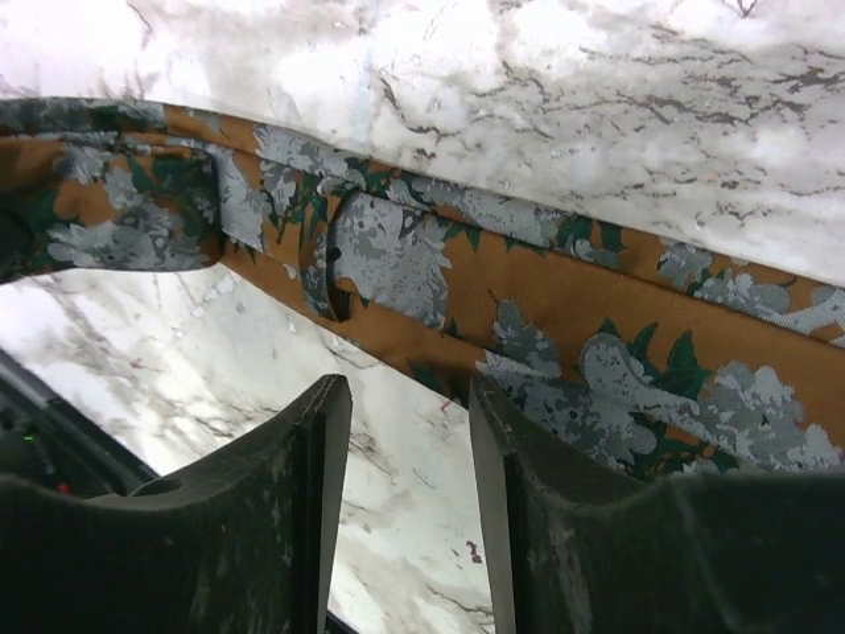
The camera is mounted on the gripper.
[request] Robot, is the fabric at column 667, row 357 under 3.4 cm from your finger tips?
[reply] No.
